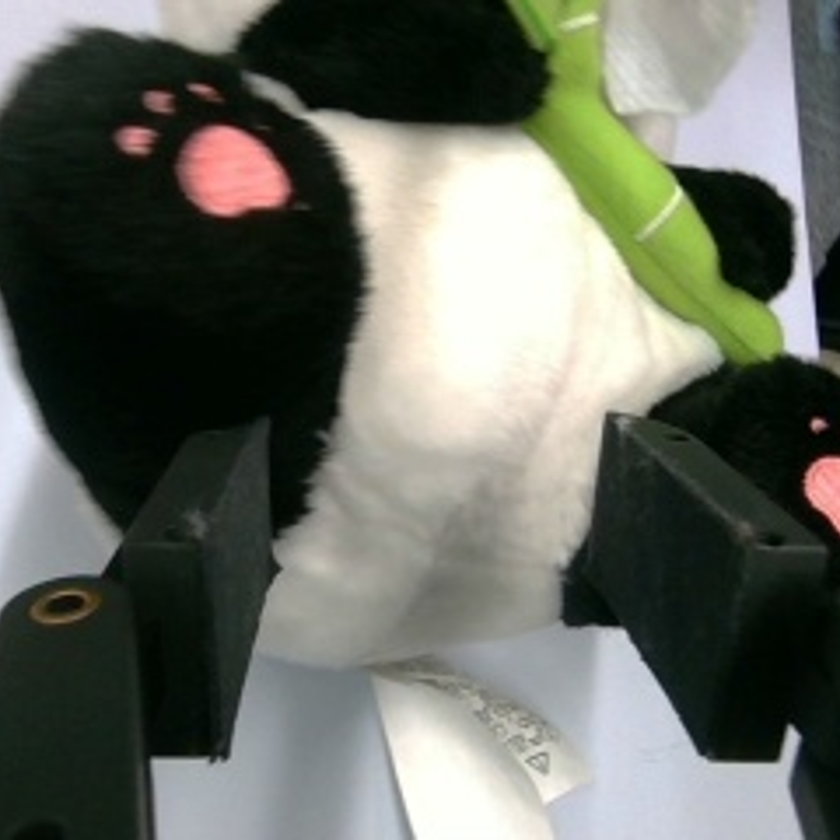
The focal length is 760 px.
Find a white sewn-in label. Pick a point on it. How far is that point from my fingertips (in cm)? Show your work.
Where the fingertips would meet: at (432, 470), depth ≈ 11.4 cm
White sewn-in label: at (484, 736), depth ≈ 19.9 cm
Ahead = object depth - fingertip depth = 19.9 - 11.4 = 8.5 cm
Right of the fingertips ≈ 2.1 cm
Down from the fingertips ≈ 7.6 cm
Straight-line distance = sqrt(ahead^2 + right^2 + down^2) = sqrt(8.5^2 + 2.1^2 + 7.6^2) = 11.6 cm
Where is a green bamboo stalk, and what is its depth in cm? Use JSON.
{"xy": [642, 194], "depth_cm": 13.2}
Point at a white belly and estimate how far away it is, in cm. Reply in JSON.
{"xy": [449, 351], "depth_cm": 11.4}
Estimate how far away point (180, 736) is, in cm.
7.3
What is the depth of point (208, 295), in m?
0.093
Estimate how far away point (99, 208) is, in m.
0.089
